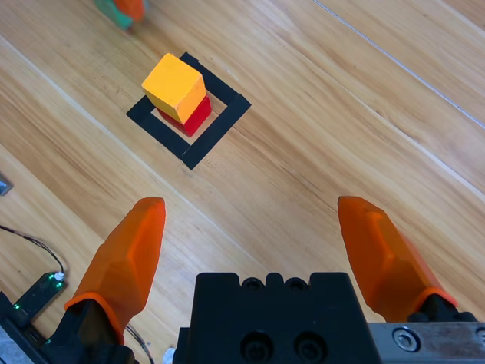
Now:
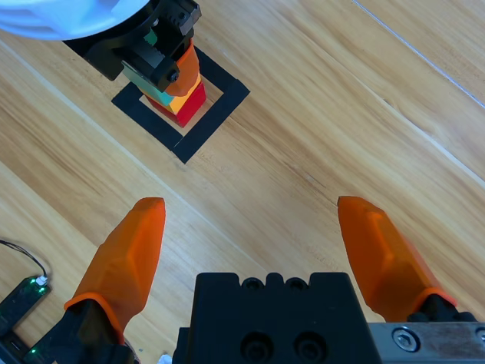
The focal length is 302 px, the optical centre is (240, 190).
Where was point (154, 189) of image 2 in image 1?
[163, 193]
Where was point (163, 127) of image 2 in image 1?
[172, 137]
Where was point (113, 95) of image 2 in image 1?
[127, 109]
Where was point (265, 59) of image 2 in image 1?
[265, 76]
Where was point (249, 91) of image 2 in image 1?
[250, 104]
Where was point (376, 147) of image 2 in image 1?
[369, 154]
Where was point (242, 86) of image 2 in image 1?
[244, 100]
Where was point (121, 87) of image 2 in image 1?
[135, 102]
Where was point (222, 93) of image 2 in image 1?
[225, 106]
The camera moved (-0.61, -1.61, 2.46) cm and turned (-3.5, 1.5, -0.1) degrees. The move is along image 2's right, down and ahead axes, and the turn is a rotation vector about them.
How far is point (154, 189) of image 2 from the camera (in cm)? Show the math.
In image 1: (163, 193)
Lens distortion: small
Without the rotation = (163, 193) rotated by (3.5, -1.5, 0.1) degrees = (154, 174)
Parallax in y = 174 − 189 = -15 px
Pixels from centre = 174 − 190 = -16 px
Depth = (focal length × move down − pixels from centre × move ahead) / parallax = (302 × (-1.61) − (-16) × 2.46) / (-15) = (-486.22 − (-39.36)) / (-15) = -446.86 / (-15) = 29.8 cm
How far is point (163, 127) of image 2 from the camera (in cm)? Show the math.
In image 1: (172, 137)
Lens distortion: small
Without the rotation = (172, 137) rotated by (3.5, -1.5, 0.1) degrees = (163, 117)
Parallax in y = 117 − 127 = -10 px
Pixels from centre = 117 − 190 = -73 px
Depth = (focal length × move down − pixels from centre × move ahead) / parallax = (302 × (-1.61) − (-73) × 2.46) / (-10) = (-486.22 − (-179.58)) / (-10) = -306.64 / (-10) = 30.7 cm
